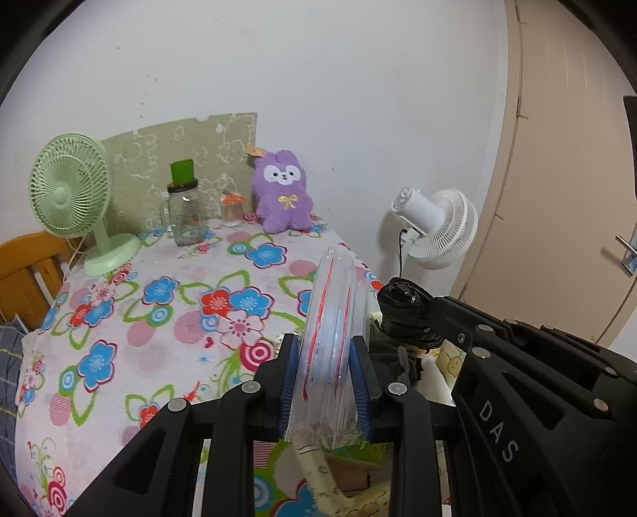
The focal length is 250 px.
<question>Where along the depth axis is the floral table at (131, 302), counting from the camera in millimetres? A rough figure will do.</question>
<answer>About 335 millimetres.</answer>
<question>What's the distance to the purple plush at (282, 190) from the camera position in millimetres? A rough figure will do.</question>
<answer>About 533 millimetres.</answer>
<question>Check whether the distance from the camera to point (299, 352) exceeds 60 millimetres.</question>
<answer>Yes.</answer>
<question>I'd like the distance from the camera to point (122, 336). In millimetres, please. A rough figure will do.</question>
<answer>About 277 millimetres.</answer>
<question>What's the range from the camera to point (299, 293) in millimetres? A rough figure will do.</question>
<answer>About 396 millimetres.</answer>
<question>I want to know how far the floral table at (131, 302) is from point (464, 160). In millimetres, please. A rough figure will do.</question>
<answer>About 1194 millimetres.</answer>
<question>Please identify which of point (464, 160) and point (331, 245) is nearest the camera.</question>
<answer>Point (331, 245).</answer>
